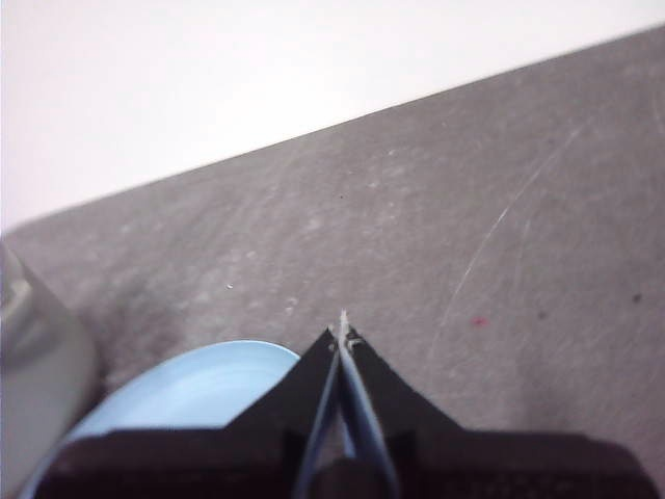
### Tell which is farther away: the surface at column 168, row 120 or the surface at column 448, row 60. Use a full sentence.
Between the surface at column 168, row 120 and the surface at column 448, row 60, the one lying at greater depth is the surface at column 168, row 120.

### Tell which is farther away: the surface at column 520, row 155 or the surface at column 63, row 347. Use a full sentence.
Between the surface at column 520, row 155 and the surface at column 63, row 347, the one lying at greater depth is the surface at column 520, row 155.

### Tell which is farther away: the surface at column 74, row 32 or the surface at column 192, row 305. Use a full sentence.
Between the surface at column 74, row 32 and the surface at column 192, row 305, the one lying at greater depth is the surface at column 74, row 32.

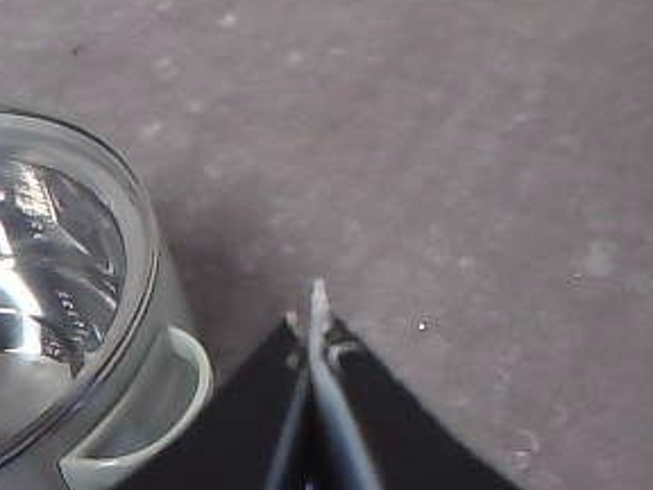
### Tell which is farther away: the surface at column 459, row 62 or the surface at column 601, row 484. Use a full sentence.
Between the surface at column 459, row 62 and the surface at column 601, row 484, the one lying at greater depth is the surface at column 459, row 62.

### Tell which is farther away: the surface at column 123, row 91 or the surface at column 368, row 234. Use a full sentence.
Between the surface at column 123, row 91 and the surface at column 368, row 234, the one lying at greater depth is the surface at column 123, row 91.

